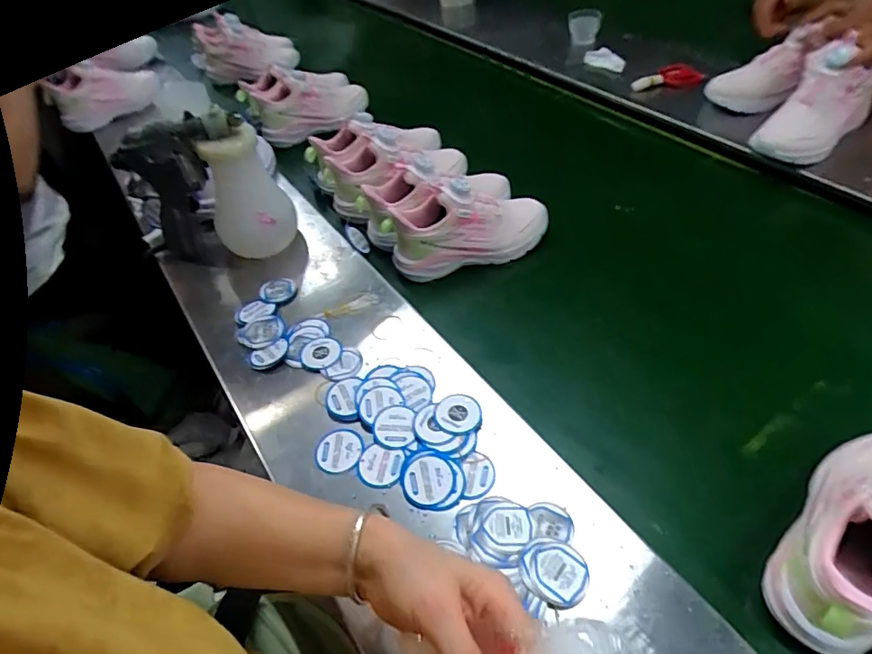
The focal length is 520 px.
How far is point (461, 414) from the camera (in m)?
0.530
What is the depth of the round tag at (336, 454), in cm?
52.0
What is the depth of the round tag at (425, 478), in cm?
48.9
